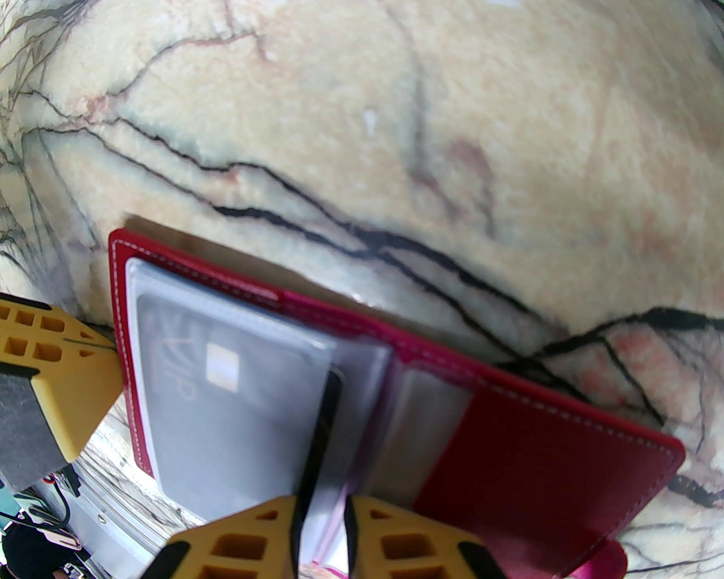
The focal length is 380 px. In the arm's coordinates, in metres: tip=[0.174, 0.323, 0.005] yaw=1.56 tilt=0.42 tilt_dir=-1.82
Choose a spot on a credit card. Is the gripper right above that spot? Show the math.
Credit card: at (327, 407)
Going straight down, the gripper lands at: (335, 481)
Offset right in the picture ≈ 0.001 m
Offset up in the picture ≈ 0.029 m
Picture right, in the arm's axes = (cos(yaw), sin(yaw)) = (cos(1.56), sin(1.56)) = (0.011, 1.000)
Picture up, in the arm's axes = (-sin(yaw), cos(yaw)) = (-1.000, 0.011)
Move = offset right × picture right + offset up × picture up = 0.001 × (0.011, 1.000) + 0.029 × (-1.000, 0.011) = (-0.029, 0.001) m
New position = tip + move = (0.174, 0.323) + (-0.029, 0.001) = (0.145, 0.324) m
Length of the move = √((-0.029)² + 0.001²) = 0.029 m
Lined up (within 0.02 m)? 0.029 ≥ 0.02, so no
